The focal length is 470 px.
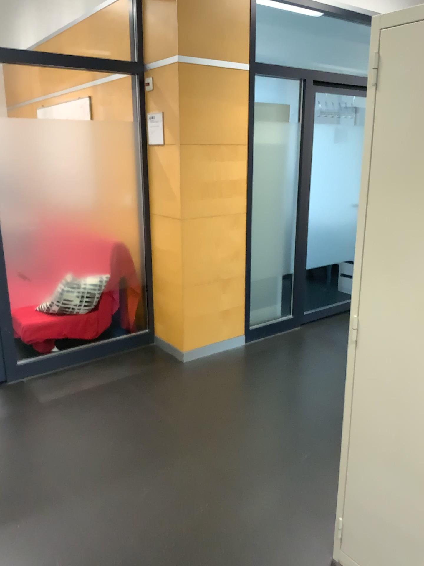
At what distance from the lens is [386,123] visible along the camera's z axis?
1.36m

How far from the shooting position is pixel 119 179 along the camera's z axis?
3525 millimetres

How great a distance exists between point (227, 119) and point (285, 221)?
105 cm

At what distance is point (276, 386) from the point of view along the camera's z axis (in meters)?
3.15

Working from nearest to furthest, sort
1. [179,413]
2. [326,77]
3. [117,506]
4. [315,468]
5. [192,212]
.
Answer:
1. [117,506]
2. [315,468]
3. [179,413]
4. [192,212]
5. [326,77]

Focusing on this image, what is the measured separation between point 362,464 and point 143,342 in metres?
2.48

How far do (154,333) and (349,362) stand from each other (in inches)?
96.8

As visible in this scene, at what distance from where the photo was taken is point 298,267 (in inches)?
161

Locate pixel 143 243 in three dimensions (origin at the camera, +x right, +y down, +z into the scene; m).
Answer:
(-0.53, -0.26, 3.73)

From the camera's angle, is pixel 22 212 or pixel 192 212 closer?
pixel 22 212

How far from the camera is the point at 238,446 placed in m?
2.52

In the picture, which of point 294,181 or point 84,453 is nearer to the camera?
point 84,453

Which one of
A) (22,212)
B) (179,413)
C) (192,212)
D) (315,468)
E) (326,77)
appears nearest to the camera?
(315,468)

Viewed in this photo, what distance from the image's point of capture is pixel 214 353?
3.64 metres

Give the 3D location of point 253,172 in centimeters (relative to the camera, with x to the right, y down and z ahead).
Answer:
(33, -81, 368)

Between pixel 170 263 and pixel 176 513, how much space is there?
1861 mm

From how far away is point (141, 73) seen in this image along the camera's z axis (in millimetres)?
3252

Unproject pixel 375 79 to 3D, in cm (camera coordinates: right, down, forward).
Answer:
(47, -56, 136)

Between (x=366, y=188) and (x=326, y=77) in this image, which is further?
(x=326, y=77)

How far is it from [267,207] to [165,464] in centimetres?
231

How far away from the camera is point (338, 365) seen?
3494 millimetres

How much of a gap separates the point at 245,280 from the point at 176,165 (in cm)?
107

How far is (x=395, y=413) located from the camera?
150 centimetres
